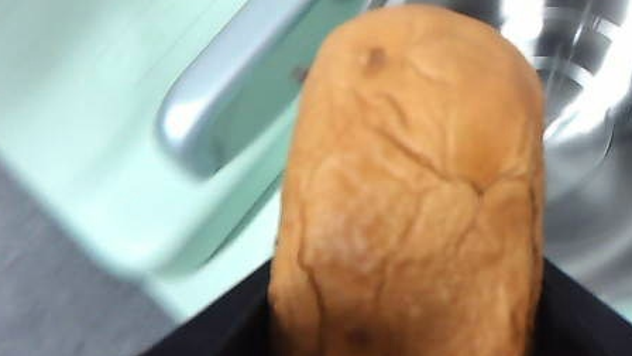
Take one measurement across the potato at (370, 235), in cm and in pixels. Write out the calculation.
Actual size ≈ 4.4 cm
Endpoints: (278, 231), (541, 243)
Size in the image = √((541 - 278)² + (243 - 231)²) = 263 px
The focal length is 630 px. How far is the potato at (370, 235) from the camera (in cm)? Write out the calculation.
Depth = focal length · actual size / size in the image = 630 · 4.4 / 263 = 10.5 cm
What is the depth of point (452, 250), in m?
0.098
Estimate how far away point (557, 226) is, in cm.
24.9
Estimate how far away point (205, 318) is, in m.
0.095
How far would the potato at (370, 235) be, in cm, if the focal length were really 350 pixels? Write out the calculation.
Depth = focal length · actual size / size in the image = 350 · 4.4 / 263 = 5.9 cm
